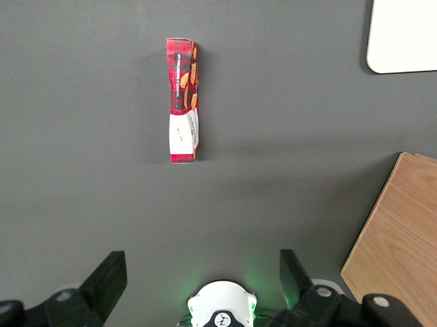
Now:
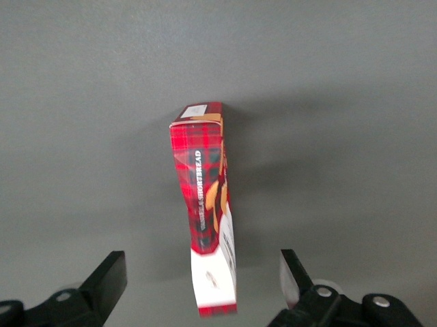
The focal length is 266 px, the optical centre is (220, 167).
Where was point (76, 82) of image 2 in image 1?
[114, 21]
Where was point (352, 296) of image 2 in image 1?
[275, 192]
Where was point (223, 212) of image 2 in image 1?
[192, 109]
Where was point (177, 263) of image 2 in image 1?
[161, 152]
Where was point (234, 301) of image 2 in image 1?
[192, 154]
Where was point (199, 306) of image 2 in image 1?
[171, 153]
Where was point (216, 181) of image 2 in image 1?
[188, 72]
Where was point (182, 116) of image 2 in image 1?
[173, 38]
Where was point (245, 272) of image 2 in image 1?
[205, 165]
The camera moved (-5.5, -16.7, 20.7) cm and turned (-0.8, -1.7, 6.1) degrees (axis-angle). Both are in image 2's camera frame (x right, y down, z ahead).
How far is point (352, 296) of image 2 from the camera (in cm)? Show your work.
Match in image 1: (275, 192)
Lens distortion: small
Without the rotation = (275, 192) rotated by (0.8, 1.7, -6.1) degrees = (285, 182)
Parallax in y = 182 - 296 = -114 px
Pixels from centre = 182 - 167 = 15 px
Depth = (focal length · move down - pixels from centre · move ahead) / parallax = (266 · (-16.7) - 15 · 20.7) / (-114) = (-4442.2 - 310.5) / (-114) = -4752.7 / (-114) = 41.7 cm
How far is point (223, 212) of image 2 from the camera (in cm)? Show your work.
Match in image 1: (192, 109)
Lens distortion: small
Without the rotation = (192, 109) rotated by (0.8, 1.7, -6.1) degrees = (194, 108)
Parallax in y = 108 - 212 = -104 px
Pixels from centre = 108 - 167 = -59 px
Depth = (focal length · move down - pixels from centre · move ahead) / parallax = (266 · (-16.7) - (-59) · 20.7) / (-104) = (-4442.2 - (-1221.3)) / (-104) = -3220.9 / (-104) = 31.0 cm
